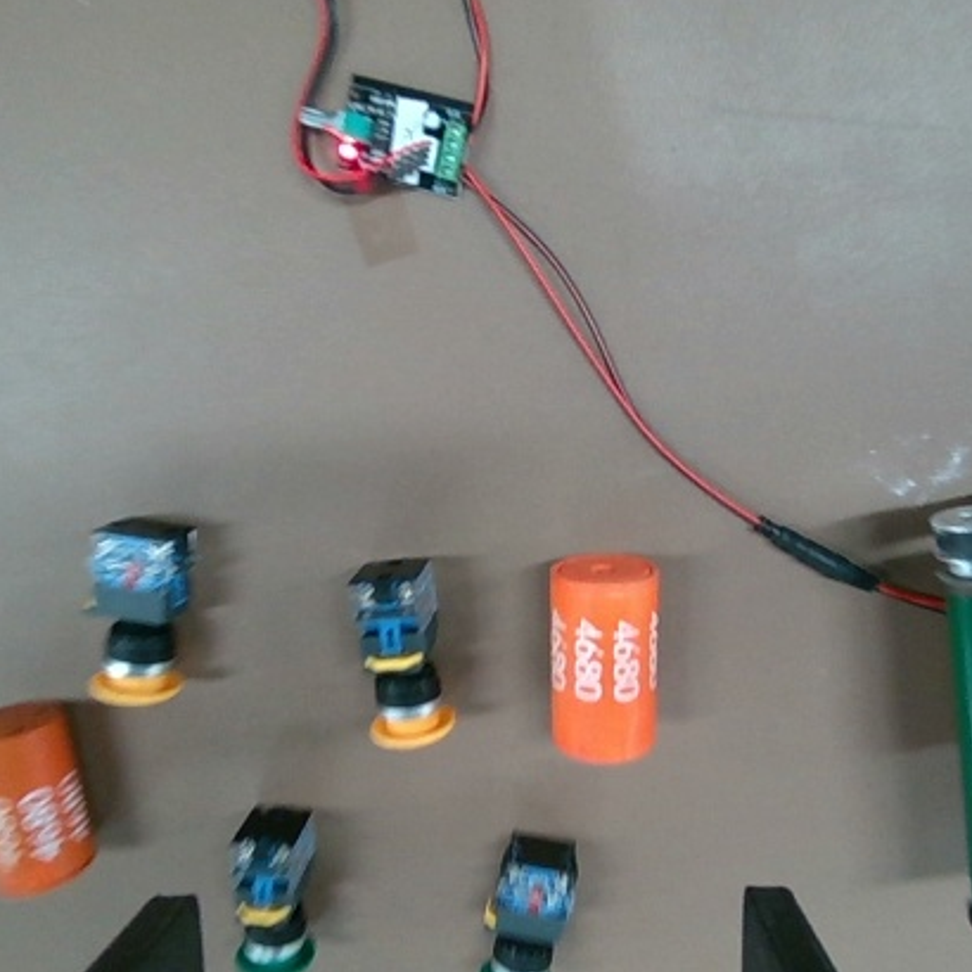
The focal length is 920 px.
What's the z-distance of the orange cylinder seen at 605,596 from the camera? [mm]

It's roughly 369mm from the lens.

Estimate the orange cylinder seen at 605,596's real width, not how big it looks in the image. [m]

About 0.044m across.

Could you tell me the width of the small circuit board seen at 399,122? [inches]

roughly 1.3in

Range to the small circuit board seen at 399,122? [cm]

About 35.3cm.

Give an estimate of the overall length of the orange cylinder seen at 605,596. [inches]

It's about 3.4in long.

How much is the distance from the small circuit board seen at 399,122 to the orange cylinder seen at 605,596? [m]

Looks like 0.201m.

